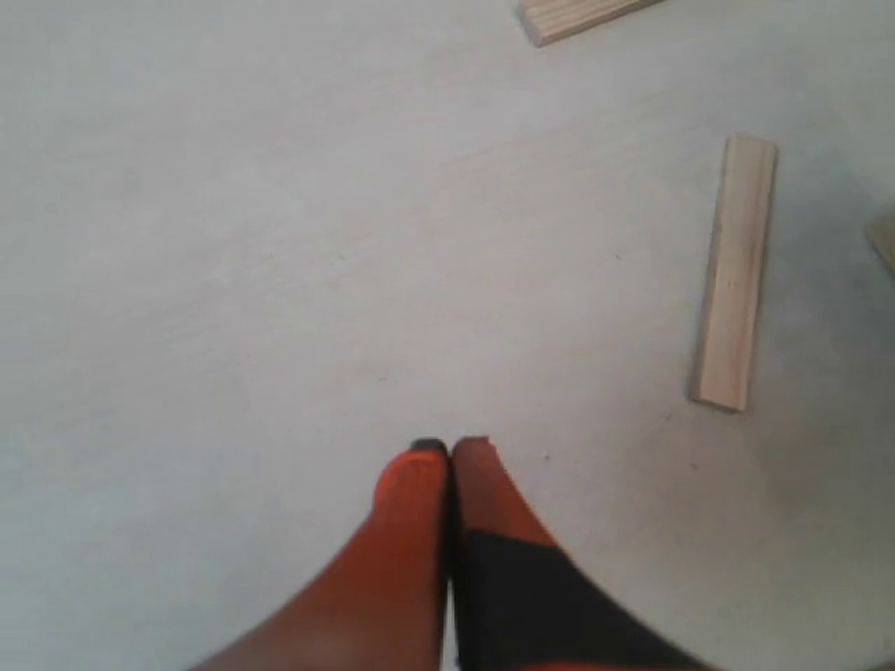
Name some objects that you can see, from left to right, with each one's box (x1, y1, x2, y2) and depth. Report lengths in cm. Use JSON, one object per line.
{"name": "wooden block", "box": [692, 134, 776, 411], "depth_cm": 23.4}
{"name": "wooden block", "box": [867, 217, 895, 273], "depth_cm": 26.9}

